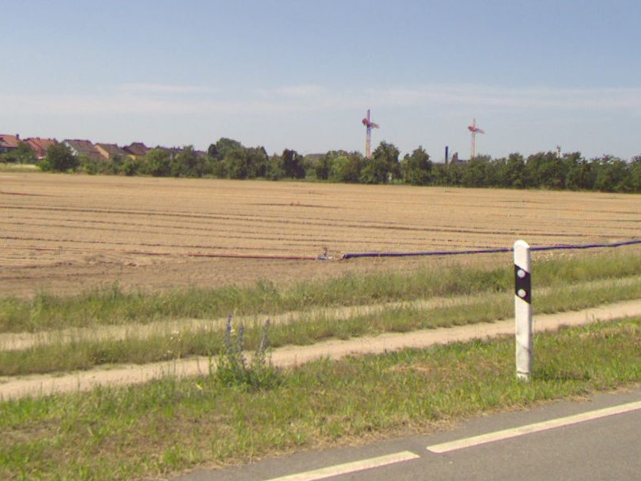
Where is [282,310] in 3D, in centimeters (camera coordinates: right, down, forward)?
(-55, 93, 1135)

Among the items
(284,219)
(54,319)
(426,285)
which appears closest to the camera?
(54,319)

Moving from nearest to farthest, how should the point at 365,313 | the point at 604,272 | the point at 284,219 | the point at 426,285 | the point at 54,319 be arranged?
the point at 54,319 → the point at 365,313 → the point at 426,285 → the point at 604,272 → the point at 284,219

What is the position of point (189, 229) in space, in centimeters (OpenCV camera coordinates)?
(-426, -34, 2579)

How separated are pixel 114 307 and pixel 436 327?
4.12 m

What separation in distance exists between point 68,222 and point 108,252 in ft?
34.1

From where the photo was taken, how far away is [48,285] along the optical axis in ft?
37.9

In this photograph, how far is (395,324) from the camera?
10232 millimetres

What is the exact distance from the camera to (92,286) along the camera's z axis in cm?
1173

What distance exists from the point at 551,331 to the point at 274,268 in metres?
6.50

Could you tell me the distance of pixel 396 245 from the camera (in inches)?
864

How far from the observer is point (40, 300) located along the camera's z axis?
9987 mm

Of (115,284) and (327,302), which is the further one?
(115,284)

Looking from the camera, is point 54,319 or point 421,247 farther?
point 421,247

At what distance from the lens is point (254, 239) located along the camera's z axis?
23351 millimetres

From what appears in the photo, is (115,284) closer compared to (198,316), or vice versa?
(198,316)

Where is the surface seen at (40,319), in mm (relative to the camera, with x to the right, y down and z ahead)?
(-3373, 920, 9532)

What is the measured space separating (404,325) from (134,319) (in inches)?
134

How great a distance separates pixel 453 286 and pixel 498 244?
10.1 metres

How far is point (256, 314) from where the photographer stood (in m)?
11.1

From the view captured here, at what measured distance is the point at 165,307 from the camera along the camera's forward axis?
1059cm

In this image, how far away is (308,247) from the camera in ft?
66.0

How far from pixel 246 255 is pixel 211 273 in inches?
145
